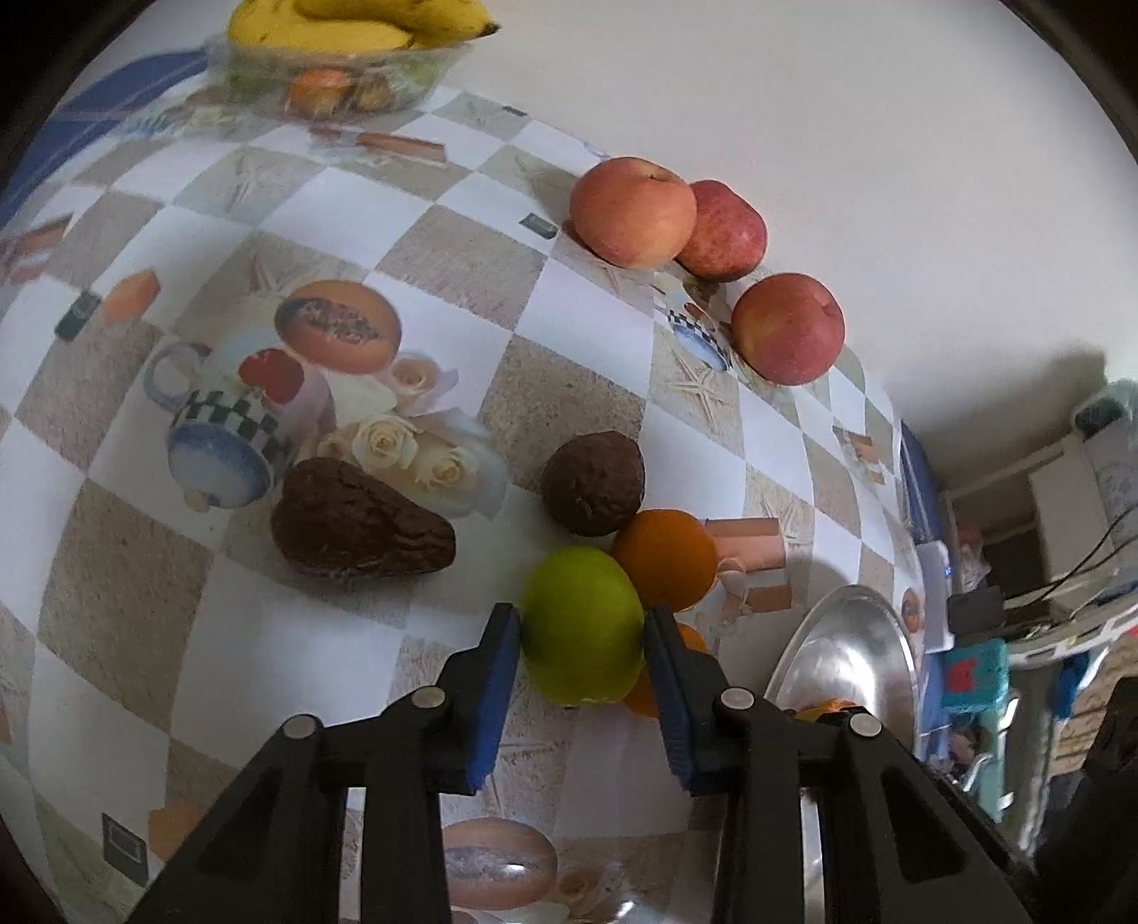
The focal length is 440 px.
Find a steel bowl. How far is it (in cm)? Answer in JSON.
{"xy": [847, 649], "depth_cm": 23.3}
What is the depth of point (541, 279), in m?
0.191
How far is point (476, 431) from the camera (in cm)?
15.7
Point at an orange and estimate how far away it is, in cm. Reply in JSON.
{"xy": [666, 550], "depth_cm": 14.3}
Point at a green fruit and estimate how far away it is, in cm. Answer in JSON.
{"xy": [582, 614], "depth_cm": 12.0}
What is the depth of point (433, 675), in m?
0.125
